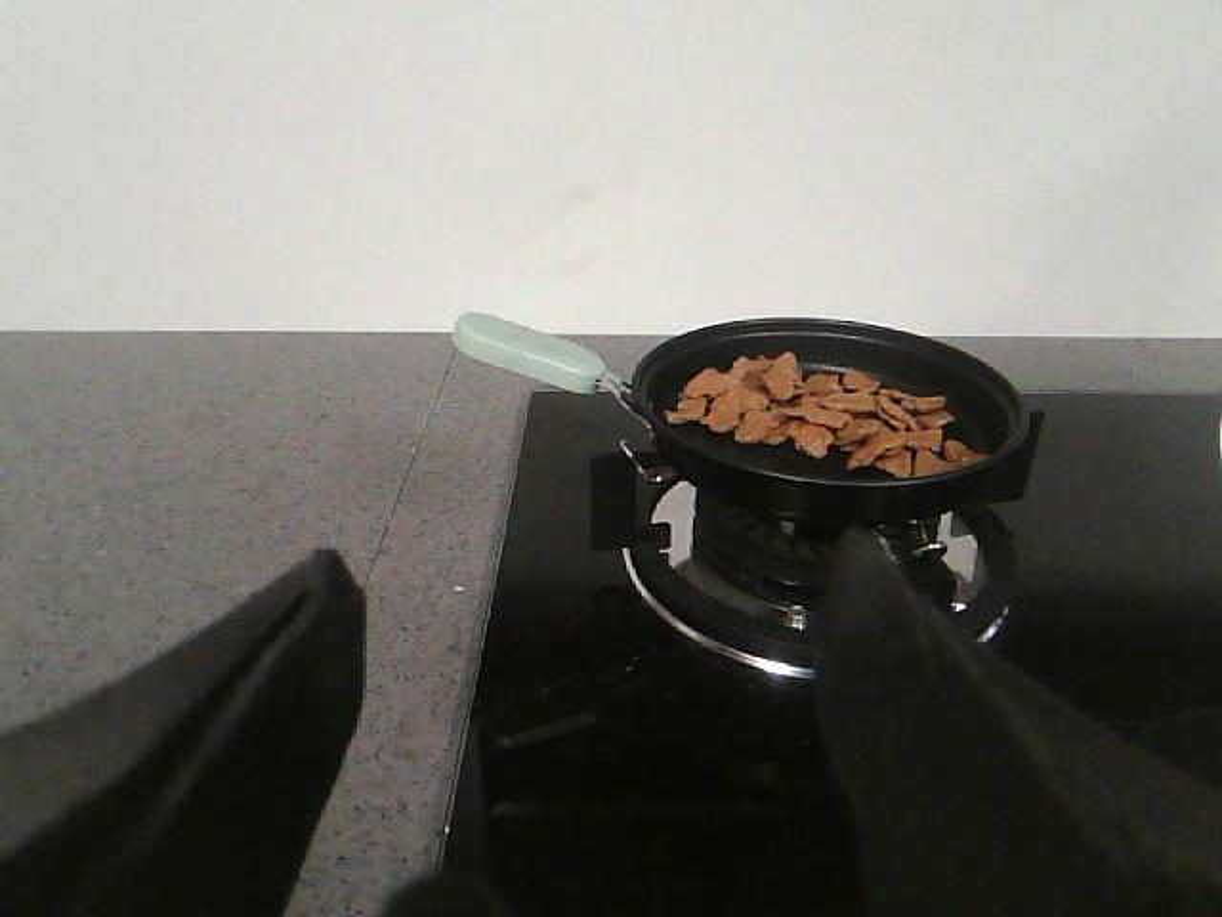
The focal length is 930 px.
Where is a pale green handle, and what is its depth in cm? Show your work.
Location: (499, 342)
Endpoints: (455, 328), (602, 376)
Size in pixels = sqrt((602 - 455)**2 + (376 - 328)**2) = 155 px
Actual size ~ 6.3 cm
Distance = focal length * actual size / size in pixels = 930 * 6.3 / 155 = 37.8 cm
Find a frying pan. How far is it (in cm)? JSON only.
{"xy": [778, 482], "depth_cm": 34.1}
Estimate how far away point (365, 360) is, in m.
0.646
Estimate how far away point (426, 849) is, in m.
0.310
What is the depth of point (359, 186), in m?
0.639
